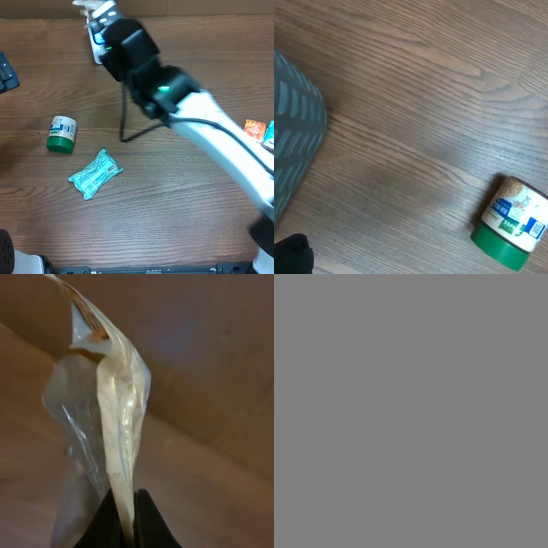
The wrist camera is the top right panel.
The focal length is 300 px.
How far is pixel (x=363, y=107) away from pixel (x=395, y=239)?
A. 0.101 metres
B. 0.163 metres
B.

Which of pixel (x=505, y=182) and pixel (x=288, y=46) is at the greater distance from the camera?
A. pixel (x=288, y=46)
B. pixel (x=505, y=182)
A.

Tell me the distance from the viewpoint to pixel (x=363, y=107).
A. 0.097 metres
B. 0.376 metres
C. 0.741 metres
D. 0.191 metres
B.

Tell me the distance from the viewpoint to pixel (x=414, y=268).
A. 0.845 metres
B. 0.554 metres
C. 1.288 metres
D. 0.364 metres
D.

